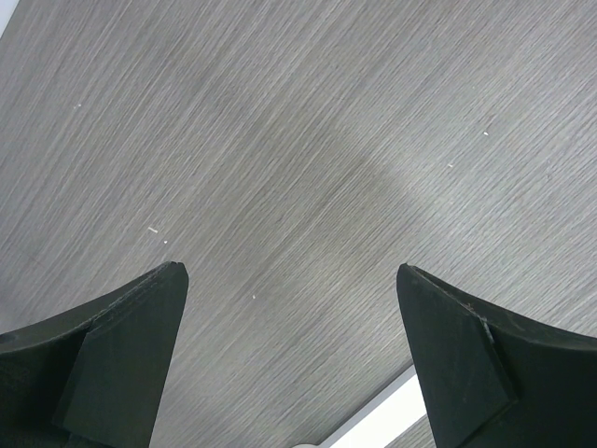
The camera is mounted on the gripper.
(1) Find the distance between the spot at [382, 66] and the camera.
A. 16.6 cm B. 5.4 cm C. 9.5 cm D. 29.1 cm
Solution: D
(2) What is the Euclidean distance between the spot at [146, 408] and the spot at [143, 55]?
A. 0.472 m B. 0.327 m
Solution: B
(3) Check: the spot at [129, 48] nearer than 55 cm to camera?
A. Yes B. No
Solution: A
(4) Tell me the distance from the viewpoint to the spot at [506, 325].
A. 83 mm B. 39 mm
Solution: A
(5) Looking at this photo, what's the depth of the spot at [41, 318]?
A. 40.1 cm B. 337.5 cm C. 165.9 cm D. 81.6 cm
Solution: A
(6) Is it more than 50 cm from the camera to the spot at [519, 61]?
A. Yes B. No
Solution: B
